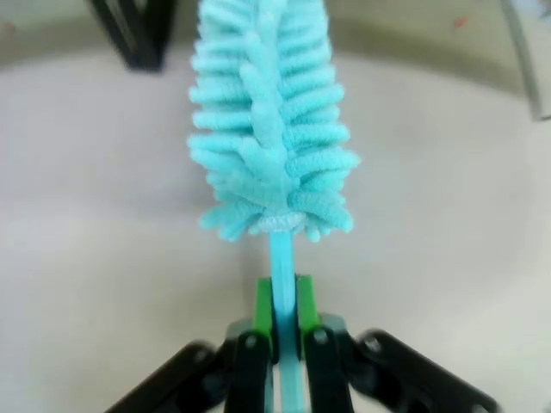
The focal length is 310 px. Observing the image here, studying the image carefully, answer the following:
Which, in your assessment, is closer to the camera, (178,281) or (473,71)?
(178,281)

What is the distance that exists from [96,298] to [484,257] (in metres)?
0.33

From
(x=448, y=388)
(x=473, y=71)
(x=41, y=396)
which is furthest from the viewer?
(x=473, y=71)

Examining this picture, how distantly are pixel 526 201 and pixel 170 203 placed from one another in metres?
0.34

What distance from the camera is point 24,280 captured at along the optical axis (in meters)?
0.18

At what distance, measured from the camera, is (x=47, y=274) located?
185mm

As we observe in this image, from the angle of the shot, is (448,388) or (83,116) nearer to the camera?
(448,388)

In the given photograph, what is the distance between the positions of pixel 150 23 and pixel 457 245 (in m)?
0.31

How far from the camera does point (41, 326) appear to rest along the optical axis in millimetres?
183

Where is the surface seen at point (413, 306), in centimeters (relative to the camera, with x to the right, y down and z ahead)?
(11.5, 7.9, 23.4)

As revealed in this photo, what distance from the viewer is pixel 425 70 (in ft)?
0.76

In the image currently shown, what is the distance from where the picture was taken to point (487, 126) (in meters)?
0.25

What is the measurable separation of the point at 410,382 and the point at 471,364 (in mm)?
262

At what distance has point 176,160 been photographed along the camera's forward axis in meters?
0.20

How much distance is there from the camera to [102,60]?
188mm

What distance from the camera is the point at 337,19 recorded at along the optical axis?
0.714 feet

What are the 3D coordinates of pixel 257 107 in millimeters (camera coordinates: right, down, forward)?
(-6, -37, 108)
